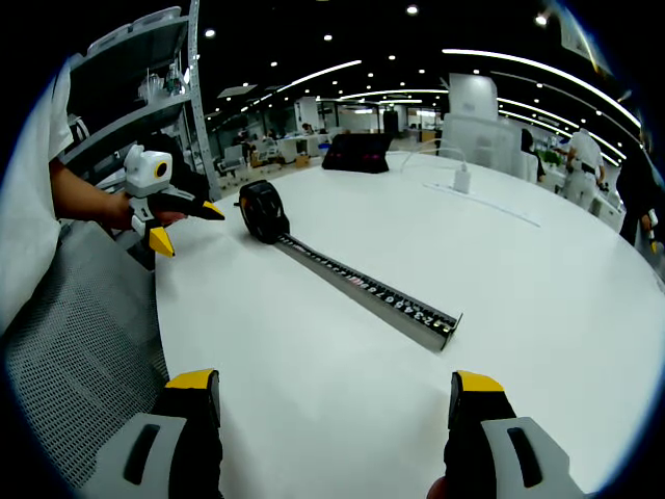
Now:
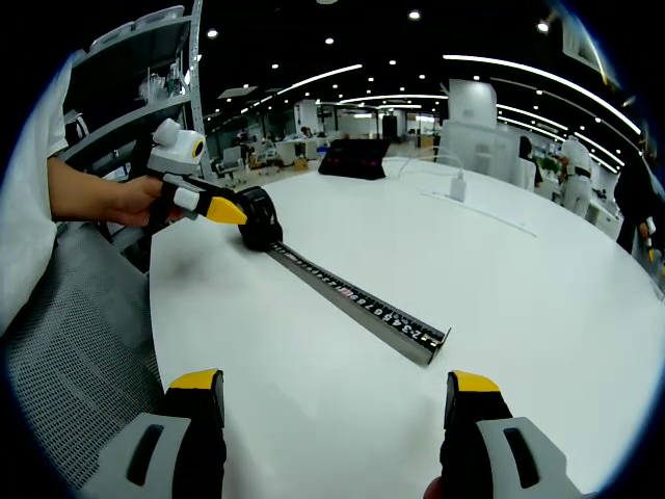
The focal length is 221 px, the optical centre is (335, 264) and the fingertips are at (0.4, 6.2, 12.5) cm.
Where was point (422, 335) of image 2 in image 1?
[434, 321]
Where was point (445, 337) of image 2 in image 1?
[457, 322]
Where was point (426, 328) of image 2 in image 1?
[438, 314]
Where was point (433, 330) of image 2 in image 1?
[445, 316]
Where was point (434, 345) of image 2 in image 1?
[447, 331]
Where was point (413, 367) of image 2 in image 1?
[425, 354]
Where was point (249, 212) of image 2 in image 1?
[256, 205]
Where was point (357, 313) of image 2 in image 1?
[369, 301]
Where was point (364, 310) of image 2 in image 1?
[375, 298]
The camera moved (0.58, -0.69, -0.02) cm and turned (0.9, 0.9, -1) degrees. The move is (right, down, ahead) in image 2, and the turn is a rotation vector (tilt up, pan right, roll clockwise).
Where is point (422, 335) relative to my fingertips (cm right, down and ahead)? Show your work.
Match in image 1: (434, 321)
Lens distortion: small
Corrected for the turn = (434, 321) rotated by (-0.9, -0.9, 1) degrees = (429, 326)
Shift in y = 326 − 335 = -9 px, too small to triangulate
Depth ≈ 15.4 cm
Right of the camera ≈ 6.6 cm
Down from the camera ≈ 5.5 cm
Offset = (right, down, depth) − fingertips = (6.6, 5.5, 15.4) − (0.4, 6.2, 12.5) = (6.2, -0.7, 2.9) cm
Between the fingers? no
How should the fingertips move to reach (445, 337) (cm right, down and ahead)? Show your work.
Match in image 1: (457, 322)
Lens distortion: large, but it mostly cancels out here
Corrected for the turn = (457, 322) rotated by (-0.9, -0.9, 1) degrees = (452, 327)
Shift in y = 327 − 337 = -10 px
Pixels from centre = 327 − 264 = 63 px
Depth = (focal length × move down − pixels from centre × move ahead) ÷ shift = (221 × (-0.69) − 63 × (-0.02)) ÷ (-10) = (-152.49 − (-1.26)) ÷ (-10) = -151.23 ÷ (-10) = 15.1 cm
Right of the camera ≈ 8.6 cm
Down from the camera ≈ 5.7 cm
Offset = (right, down, depth) − fingertips = (8.6, 5.7, 15.1) − (0.4, 6.2, 12.5) = (8.2, -0.5, 2.6) cm
Between the fingers? no
